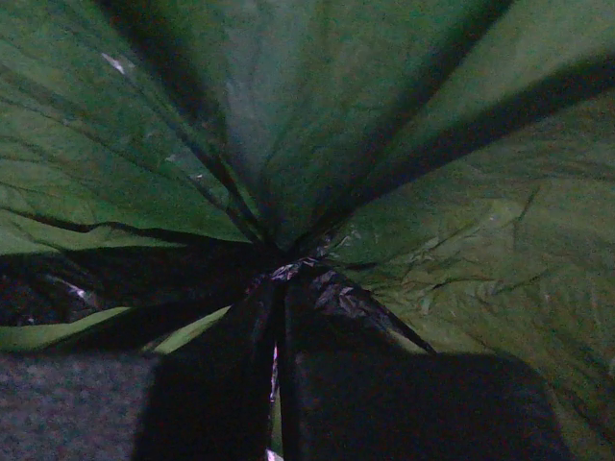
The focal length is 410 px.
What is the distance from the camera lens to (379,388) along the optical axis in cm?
3.2

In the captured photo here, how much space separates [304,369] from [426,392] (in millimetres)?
13

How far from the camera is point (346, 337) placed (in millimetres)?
87

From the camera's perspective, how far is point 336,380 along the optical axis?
0.119 feet

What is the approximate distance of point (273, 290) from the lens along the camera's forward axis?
4.86 inches

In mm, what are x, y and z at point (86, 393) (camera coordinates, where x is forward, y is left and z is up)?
(31, 17, -13)

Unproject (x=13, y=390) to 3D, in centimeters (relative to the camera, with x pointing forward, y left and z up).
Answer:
(3.1, 2.3, -1.2)

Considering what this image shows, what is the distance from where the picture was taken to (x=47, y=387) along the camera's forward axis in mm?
31

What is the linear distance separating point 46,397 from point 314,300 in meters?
0.088

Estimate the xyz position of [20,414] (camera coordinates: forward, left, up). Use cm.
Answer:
(3.0, 2.1, -1.4)

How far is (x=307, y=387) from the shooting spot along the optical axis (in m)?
0.039

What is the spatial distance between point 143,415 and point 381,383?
0.023 m

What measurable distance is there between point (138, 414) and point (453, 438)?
0.027m

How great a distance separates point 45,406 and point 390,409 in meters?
0.026

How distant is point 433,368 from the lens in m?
0.034

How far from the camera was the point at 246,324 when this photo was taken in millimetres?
96

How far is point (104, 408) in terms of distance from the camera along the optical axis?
0.106 feet

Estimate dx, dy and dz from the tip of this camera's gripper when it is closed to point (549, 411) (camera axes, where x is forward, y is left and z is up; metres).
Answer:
(-0.118, -0.028, 0.005)

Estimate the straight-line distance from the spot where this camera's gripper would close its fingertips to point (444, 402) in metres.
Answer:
0.119
